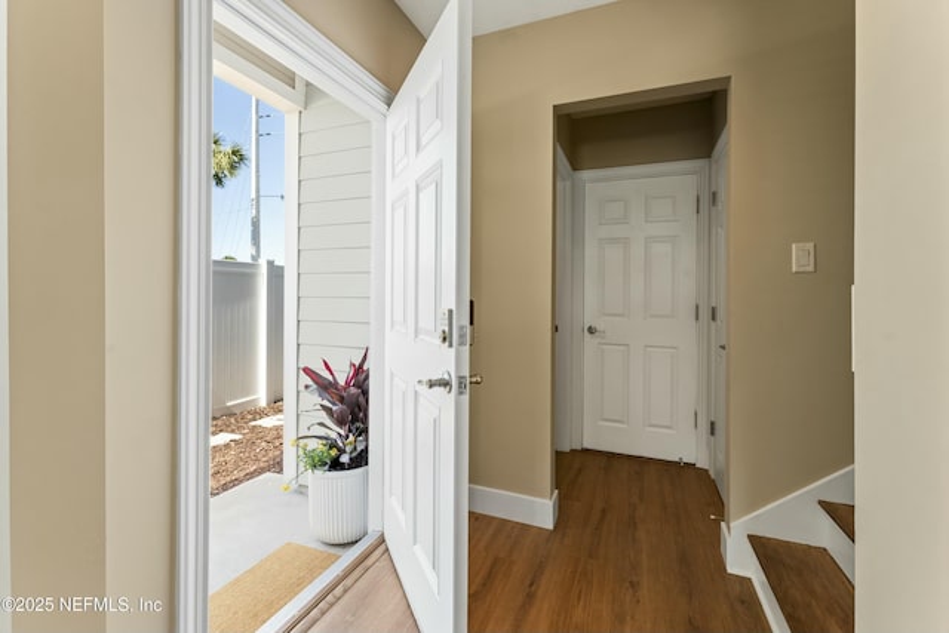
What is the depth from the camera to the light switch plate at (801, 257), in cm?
169.2
